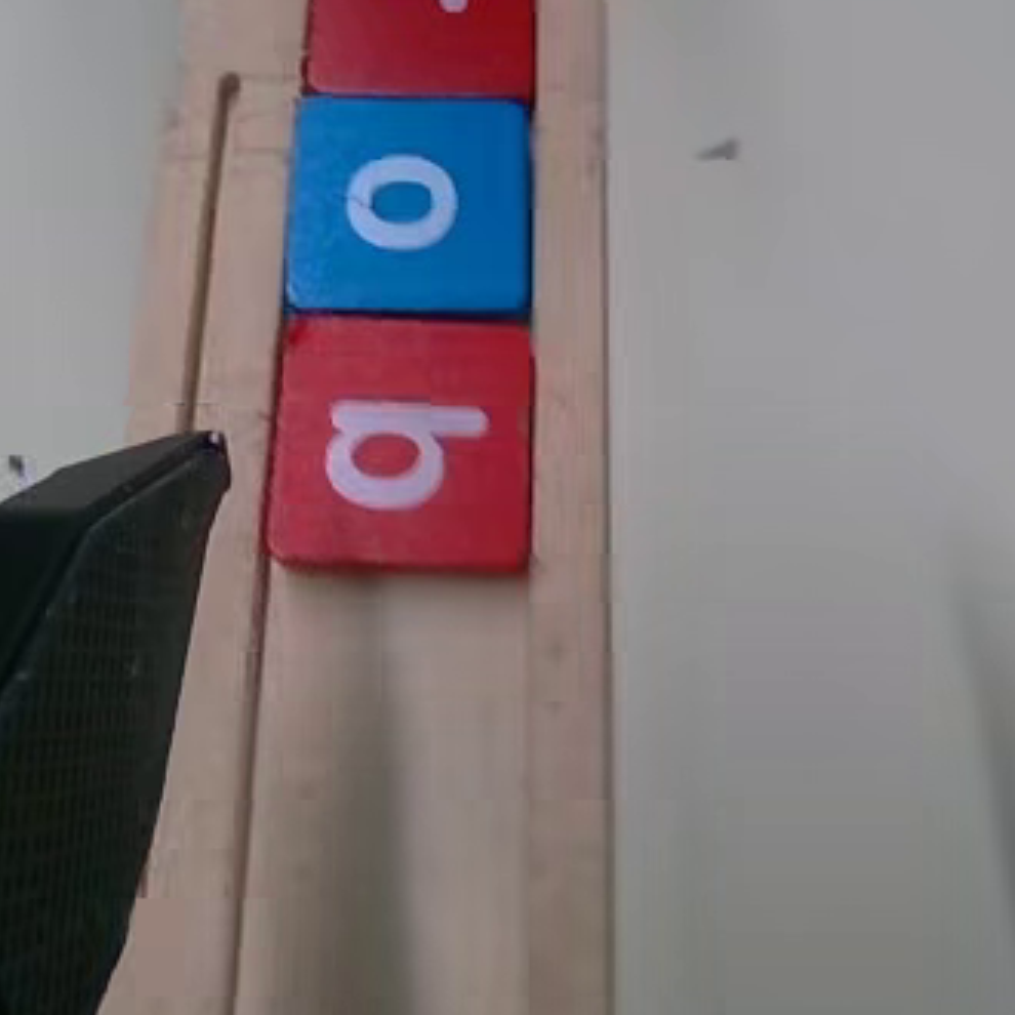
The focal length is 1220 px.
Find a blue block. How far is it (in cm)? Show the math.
Position in the image: (410, 189)
Opposite edges: (294, 203), (531, 208)
Size in the image = sqrt((531 - 294)^2 + (208 - 203)^2) = 237 px
Real size: about 2.9 cm
Distance from the camera = focal length * real size / size in the image = 1220 * 2.9 / 237 = 14.9 cm
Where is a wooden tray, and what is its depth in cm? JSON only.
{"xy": [376, 908], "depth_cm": 12.8}
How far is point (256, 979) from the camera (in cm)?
12.5
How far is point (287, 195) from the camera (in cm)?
15.1
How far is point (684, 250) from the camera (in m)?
0.163
